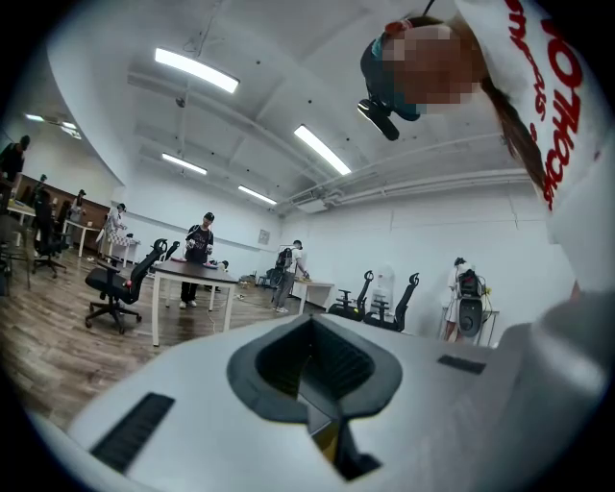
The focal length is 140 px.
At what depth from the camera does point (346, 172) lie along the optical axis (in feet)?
7.996

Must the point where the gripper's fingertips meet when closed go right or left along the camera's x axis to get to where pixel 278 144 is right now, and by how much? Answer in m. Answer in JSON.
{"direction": "left", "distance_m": 0.661}

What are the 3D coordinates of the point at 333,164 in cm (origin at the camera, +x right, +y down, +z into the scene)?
(44.5, -139.7, 230.5)

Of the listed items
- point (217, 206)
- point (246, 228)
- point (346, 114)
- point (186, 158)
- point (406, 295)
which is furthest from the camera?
point (246, 228)

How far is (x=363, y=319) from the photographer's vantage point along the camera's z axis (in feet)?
6.297

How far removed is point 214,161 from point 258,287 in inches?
168.34

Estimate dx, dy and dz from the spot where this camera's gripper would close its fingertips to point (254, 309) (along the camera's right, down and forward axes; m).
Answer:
(-1.106, 1.266, 2.598)

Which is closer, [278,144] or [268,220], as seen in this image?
[278,144]

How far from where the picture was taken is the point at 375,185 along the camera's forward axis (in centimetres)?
329.4

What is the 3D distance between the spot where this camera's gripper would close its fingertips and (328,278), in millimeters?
3782

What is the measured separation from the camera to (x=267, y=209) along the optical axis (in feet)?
18.227

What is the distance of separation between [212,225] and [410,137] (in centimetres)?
584.1

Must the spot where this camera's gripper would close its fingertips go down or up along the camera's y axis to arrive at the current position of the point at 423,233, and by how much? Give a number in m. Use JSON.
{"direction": "up", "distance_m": 0.275}

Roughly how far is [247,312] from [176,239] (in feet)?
11.520

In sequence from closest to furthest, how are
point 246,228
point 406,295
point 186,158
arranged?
point 406,295, point 186,158, point 246,228

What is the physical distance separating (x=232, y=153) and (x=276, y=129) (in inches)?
56.15

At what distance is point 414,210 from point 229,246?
5498mm

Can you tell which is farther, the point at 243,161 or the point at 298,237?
the point at 298,237

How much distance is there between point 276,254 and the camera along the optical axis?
19.578ft

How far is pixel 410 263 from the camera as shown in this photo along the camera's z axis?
248.9 centimetres

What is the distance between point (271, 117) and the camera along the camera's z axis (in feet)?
7.315

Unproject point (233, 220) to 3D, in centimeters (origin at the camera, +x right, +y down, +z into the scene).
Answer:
(-261.2, -87.2, 474.6)

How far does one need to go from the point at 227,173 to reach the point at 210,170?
0.664 metres

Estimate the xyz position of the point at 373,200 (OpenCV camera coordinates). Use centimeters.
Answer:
(162.7, -112.4, 336.2)

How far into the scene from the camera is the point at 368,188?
3392mm

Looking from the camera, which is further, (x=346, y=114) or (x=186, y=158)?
(x=186, y=158)

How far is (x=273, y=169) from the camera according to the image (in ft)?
12.037
